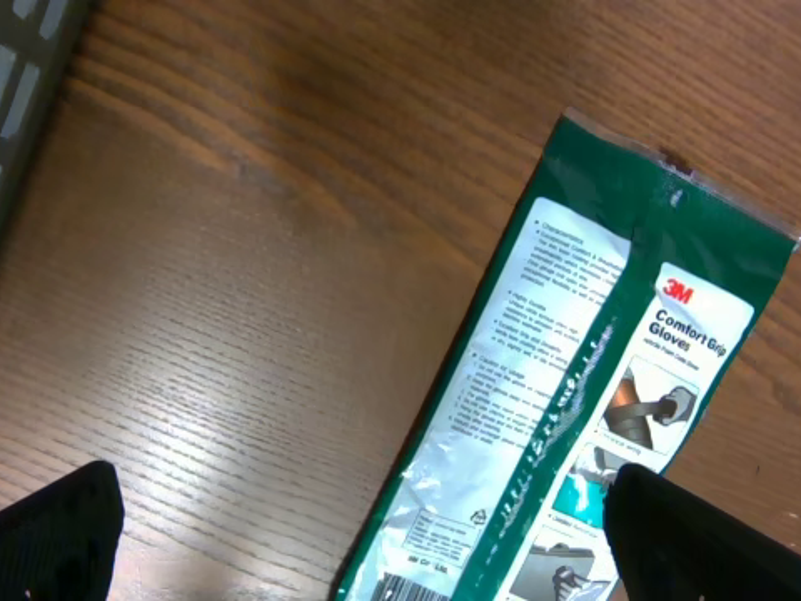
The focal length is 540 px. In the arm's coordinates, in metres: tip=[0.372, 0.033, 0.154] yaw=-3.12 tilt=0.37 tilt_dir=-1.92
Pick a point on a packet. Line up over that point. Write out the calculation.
Packet: at (634, 269)
Where the gripper would land: (308, 335)
Offset right in the image ≈ 0.156 m
Offset up in the image ≈ 0.032 m
Image right, in the arm's axes = (cos(yaw), sin(yaw)) = (cos(-3.12), sin(-3.12)) = (-1.000, -0.022)
Image up, in the arm's axes = (-sin(yaw), cos(yaw)) = (0.022, -1.000)
Move = offset right × image right + offset up × image up = 0.156 × (-1.000, -0.022) + 0.032 × (0.022, -1.000) = (-0.155, -0.035) m
Goal = tip + move = (0.372, 0.033) + (-0.155, -0.035) = (0.217, -0.002) m
Length of the move = √((-0.155)² + (-0.035)²) = 0.159 m
Lined up to begin with (within 0.02 m)? 0.159 ≥ 0.02, so no
